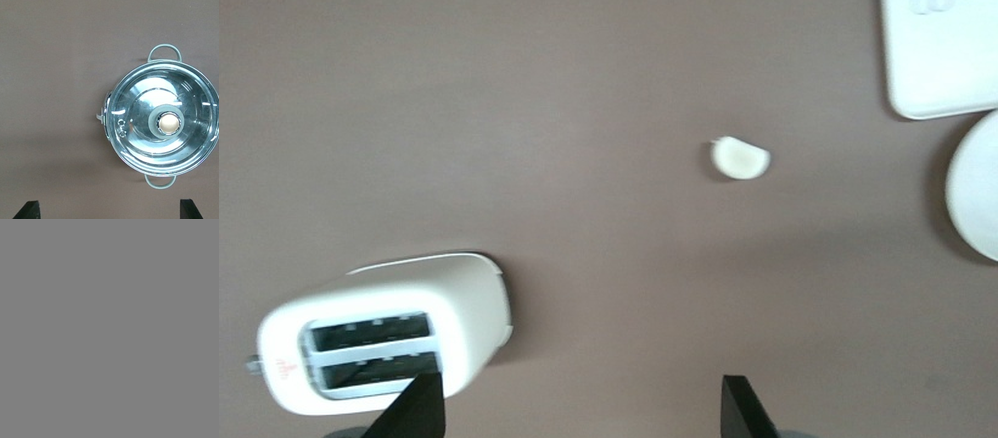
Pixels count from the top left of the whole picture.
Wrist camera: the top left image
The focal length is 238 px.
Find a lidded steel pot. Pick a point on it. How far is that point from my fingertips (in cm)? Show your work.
Where the fingertips would meet: pixel (110, 203), depth: about 16.4 cm
Lidded steel pot: pixel (164, 123), depth: about 44.7 cm
Forward = object depth - fingertip depth = 44.7 - 16.4 = 28.3 cm
Right of the fingertips: about 8.2 cm
Down from the fingertips: about -4.8 cm
Distance = sqrt(forward^2 + right^2 + down^2) = sqrt(28.3^2 + 8.2^2 + (-4.8)^2) = 29.9 cm
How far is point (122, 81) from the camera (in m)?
0.510
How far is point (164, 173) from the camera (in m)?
0.505
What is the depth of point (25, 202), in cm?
64.1
